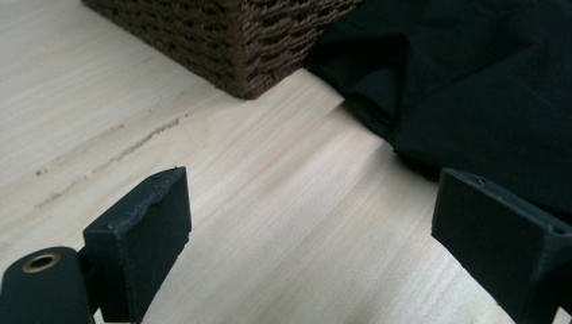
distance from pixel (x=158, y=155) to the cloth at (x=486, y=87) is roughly 7.5 inches
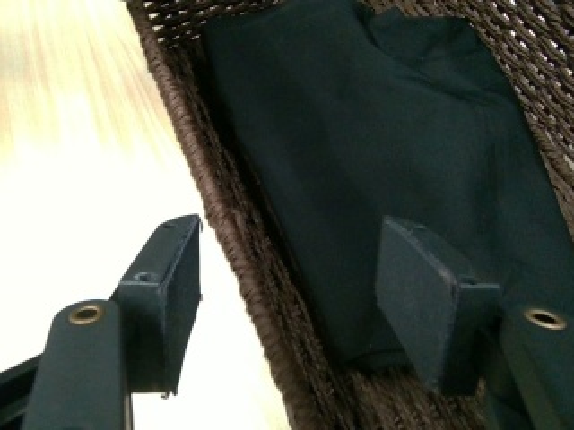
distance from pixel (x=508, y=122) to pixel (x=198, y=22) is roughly 9.6 inches
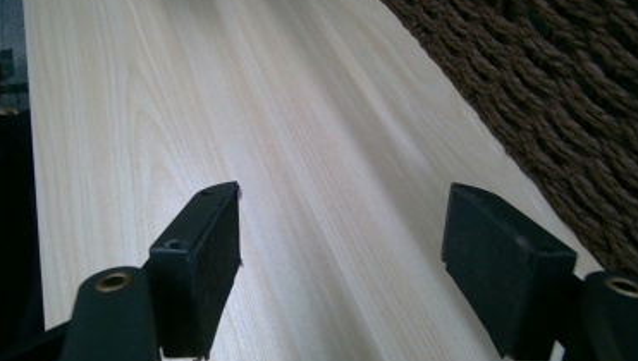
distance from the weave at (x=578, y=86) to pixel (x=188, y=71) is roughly 8.2 inches
